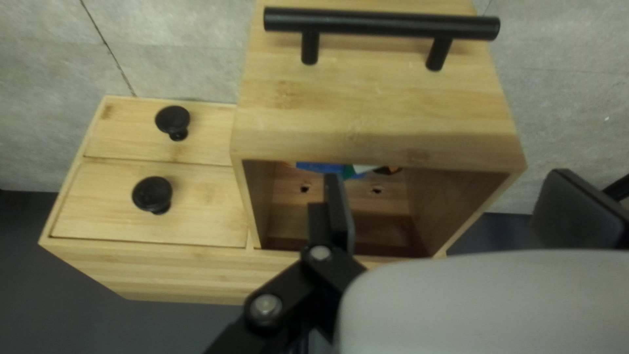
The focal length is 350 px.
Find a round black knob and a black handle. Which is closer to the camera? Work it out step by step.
Round black knob: at (151, 194), depth ≈ 28.2 cm
Black handle: at (311, 21), depth ≈ 19.2 cm
Depths: 19.2 < 28.2
Answer: black handle
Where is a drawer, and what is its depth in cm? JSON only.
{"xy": [127, 138], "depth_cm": 33.4}
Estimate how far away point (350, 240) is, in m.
0.116
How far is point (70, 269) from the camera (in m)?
0.565
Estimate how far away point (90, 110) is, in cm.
38.5
